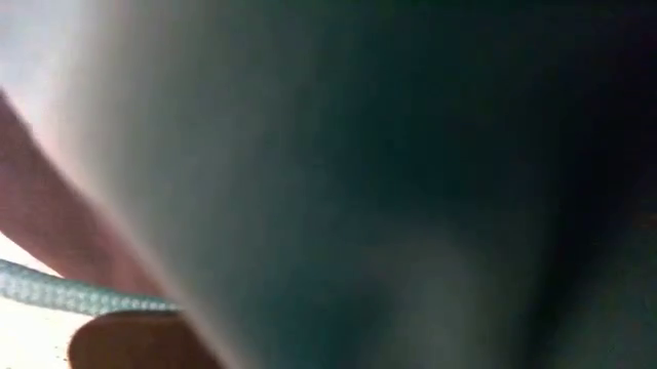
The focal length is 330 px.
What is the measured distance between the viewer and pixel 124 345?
0.036 m
